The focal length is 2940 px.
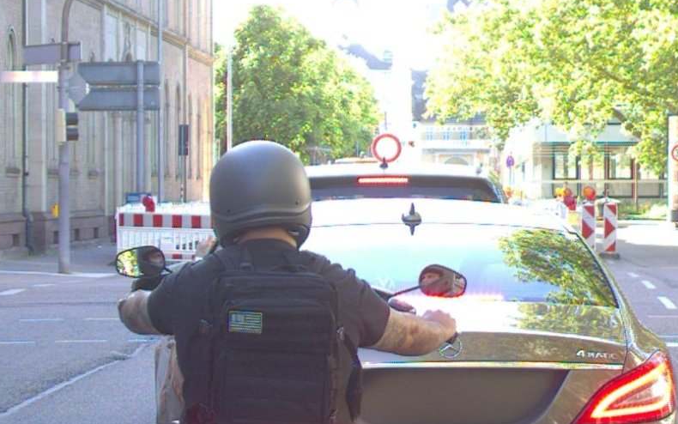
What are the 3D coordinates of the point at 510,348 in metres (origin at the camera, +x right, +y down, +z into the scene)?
(0.56, 0.45, 9.69)

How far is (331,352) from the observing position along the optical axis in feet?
23.2

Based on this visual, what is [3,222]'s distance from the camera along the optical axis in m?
55.0

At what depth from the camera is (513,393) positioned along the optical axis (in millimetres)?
9705

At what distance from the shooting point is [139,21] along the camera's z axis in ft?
239

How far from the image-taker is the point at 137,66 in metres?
65.1

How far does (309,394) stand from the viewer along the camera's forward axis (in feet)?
23.4

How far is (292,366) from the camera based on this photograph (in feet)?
23.2

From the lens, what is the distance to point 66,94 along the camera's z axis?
2406 inches

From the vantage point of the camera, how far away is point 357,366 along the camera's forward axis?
7.15 meters
